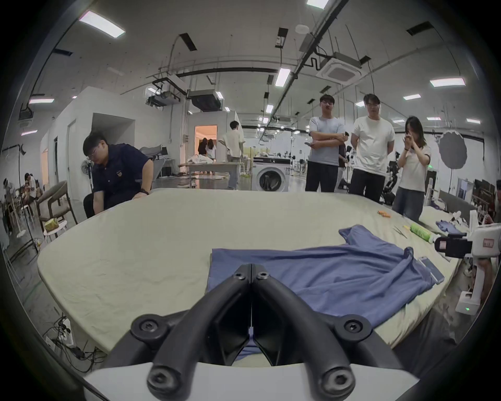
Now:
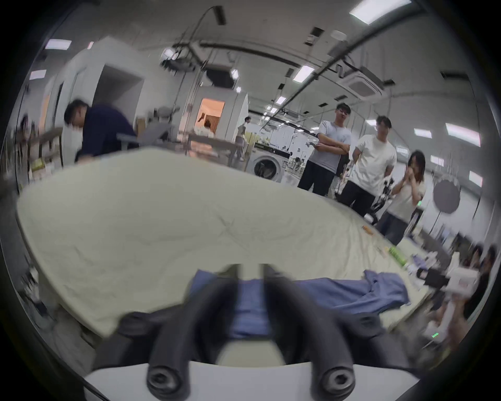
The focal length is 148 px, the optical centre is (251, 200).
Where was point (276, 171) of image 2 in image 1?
[281, 179]
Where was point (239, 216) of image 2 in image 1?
[242, 237]
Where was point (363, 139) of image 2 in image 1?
[357, 123]
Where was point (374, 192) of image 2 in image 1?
[382, 173]
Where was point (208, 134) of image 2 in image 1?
[207, 160]
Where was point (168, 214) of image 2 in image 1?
[173, 250]
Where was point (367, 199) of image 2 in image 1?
[377, 181]
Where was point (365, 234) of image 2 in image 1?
[382, 218]
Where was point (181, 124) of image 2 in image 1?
[181, 156]
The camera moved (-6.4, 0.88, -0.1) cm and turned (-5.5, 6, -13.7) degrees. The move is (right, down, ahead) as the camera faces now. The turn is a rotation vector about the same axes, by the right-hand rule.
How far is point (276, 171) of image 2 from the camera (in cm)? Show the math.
Match in image 1: (281, 179)
Lens distortion: small
Corrected for the turn = (281, 179) rotated by (5.5, -6, 13.7) degrees = (271, 171)
Shift in x = 271 - 276 = -5 px, too small to triangulate
Depth by eye ≈ 229.2 cm
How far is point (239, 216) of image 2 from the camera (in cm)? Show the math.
Match in image 1: (242, 237)
Lens distortion: small
Corrected for the turn = (242, 237) rotated by (5.5, -6, 13.7) degrees = (220, 218)
Shift in x = 220 - 239 = -19 px
Pixels from centre = 220 - 251 = -31 px
Depth = (focal length × move right - pixels from centre × move ahead) / shift = (148 × (-6.4) - (-31) × (-0.1)) / (-19) = (-947.2 - 3.1) / (-19) = -950.3 / (-19) = 50.0 cm
